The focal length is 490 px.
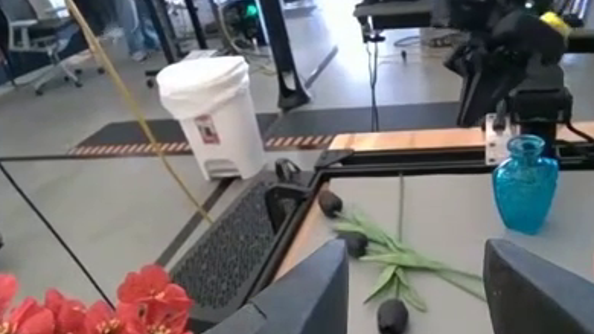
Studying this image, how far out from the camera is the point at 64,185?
123.68 inches

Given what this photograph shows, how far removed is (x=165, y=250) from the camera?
230.1 centimetres

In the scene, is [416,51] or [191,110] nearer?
[191,110]

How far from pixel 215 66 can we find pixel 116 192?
95.4 cm

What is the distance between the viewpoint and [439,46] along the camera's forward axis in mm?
3761

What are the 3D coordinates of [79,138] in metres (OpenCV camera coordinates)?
(-1.525, -0.202, 3.785)

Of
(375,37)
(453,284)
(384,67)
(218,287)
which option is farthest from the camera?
(384,67)

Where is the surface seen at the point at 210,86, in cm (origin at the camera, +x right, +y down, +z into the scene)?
(-39.7, -38.1, 244.2)

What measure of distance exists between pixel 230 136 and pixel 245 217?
1304mm

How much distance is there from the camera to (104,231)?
257.2cm

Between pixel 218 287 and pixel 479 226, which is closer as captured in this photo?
pixel 479 226

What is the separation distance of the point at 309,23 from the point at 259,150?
2.823 meters

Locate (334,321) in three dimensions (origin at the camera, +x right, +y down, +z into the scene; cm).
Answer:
(0.7, 2.7, 8.5)

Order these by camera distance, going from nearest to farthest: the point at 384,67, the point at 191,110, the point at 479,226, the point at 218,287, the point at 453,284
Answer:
the point at 453,284, the point at 479,226, the point at 218,287, the point at 191,110, the point at 384,67

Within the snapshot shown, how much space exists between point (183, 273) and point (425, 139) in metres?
0.660

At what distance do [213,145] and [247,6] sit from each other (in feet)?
7.881

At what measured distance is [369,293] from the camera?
0.600 metres

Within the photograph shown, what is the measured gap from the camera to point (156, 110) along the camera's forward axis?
152.83 inches

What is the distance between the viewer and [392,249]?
65.4 centimetres

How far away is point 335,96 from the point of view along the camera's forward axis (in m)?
3.434

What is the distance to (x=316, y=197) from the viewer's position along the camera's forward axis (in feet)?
2.677

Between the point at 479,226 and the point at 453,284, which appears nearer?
the point at 453,284

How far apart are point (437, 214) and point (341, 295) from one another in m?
0.645
